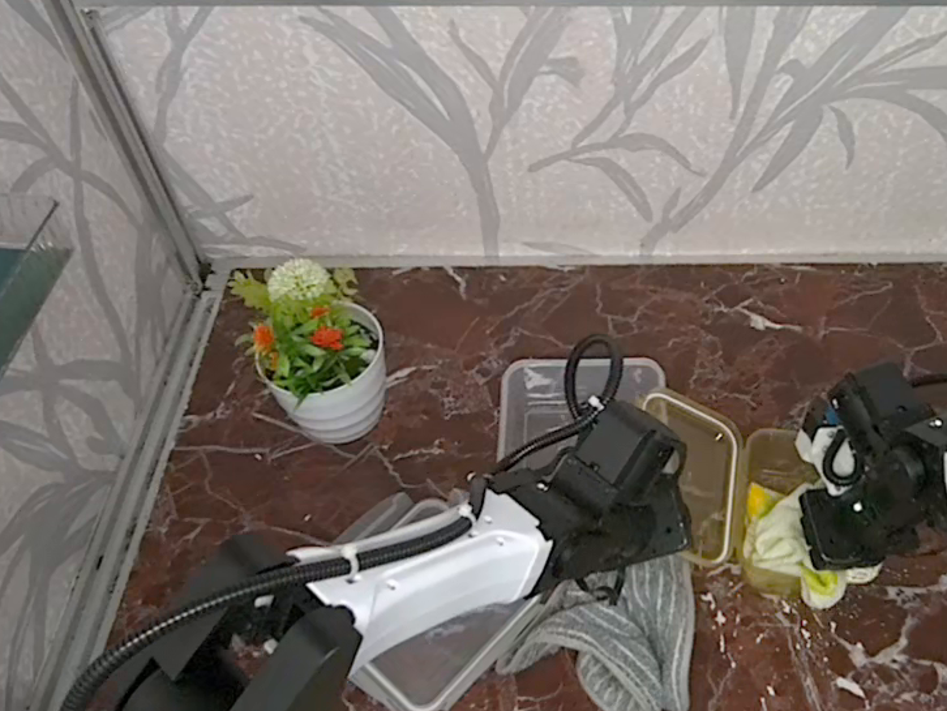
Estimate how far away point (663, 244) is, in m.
1.259
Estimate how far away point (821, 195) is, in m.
1.204
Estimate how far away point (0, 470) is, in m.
0.901
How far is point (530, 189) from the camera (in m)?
1.189
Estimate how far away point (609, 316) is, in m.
1.176
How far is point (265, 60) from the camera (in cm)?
104.2
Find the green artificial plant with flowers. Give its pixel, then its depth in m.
(308, 329), 0.945 m
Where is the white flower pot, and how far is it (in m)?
(351, 410), 1.014 m
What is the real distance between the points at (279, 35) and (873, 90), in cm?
65.4
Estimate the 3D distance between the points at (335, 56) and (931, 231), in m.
0.766
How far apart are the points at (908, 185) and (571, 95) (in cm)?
43.5
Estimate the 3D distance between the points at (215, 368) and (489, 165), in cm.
40.4
